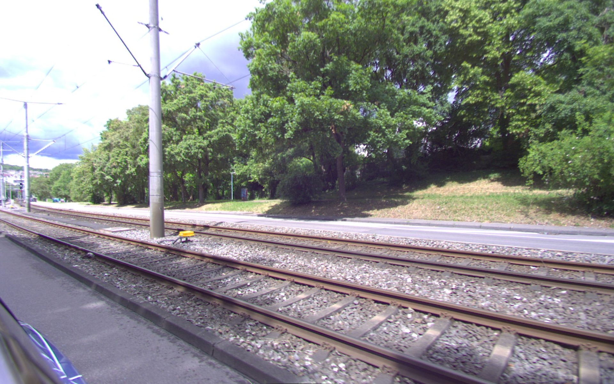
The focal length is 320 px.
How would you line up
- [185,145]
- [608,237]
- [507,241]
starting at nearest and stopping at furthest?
[507,241], [608,237], [185,145]

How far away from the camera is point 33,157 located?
1258 inches

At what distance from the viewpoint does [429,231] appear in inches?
472

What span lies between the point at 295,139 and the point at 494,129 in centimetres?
1826

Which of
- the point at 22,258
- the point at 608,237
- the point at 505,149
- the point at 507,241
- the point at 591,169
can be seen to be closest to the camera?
the point at 22,258

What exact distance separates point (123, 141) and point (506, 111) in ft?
123

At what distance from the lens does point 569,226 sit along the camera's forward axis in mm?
11907

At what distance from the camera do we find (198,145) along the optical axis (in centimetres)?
2906

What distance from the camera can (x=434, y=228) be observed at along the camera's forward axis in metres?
13.3

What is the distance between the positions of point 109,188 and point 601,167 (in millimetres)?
47066

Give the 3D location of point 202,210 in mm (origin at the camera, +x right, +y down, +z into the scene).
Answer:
(-9291, 1720, 29698)

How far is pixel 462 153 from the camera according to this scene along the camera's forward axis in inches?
1022

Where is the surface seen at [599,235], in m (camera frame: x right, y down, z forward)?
(9.70, 1.41, 10.40)

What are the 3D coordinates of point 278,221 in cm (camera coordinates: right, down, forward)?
(-132, 164, 1762)

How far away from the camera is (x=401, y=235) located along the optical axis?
10.5 m

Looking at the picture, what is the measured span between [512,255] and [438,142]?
2048cm

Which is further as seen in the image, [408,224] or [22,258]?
[408,224]

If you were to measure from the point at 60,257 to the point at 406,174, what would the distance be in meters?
23.5

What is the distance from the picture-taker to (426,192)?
919 inches

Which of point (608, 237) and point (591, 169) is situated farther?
point (591, 169)

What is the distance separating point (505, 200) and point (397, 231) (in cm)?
703

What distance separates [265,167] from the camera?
35975 millimetres

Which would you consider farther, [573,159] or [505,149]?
[505,149]
